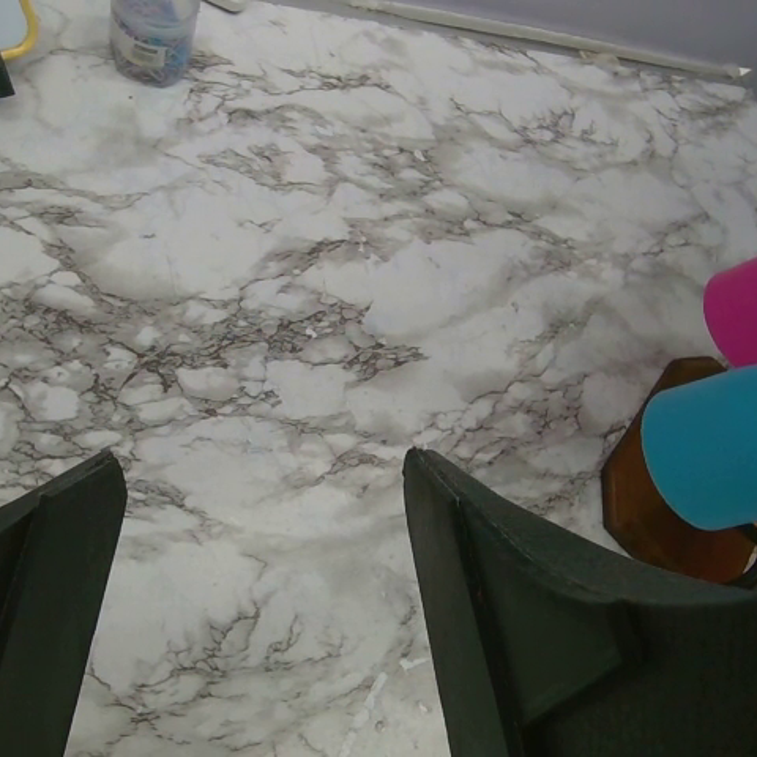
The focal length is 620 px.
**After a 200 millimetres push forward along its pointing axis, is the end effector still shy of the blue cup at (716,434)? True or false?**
False.

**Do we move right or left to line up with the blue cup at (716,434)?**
right

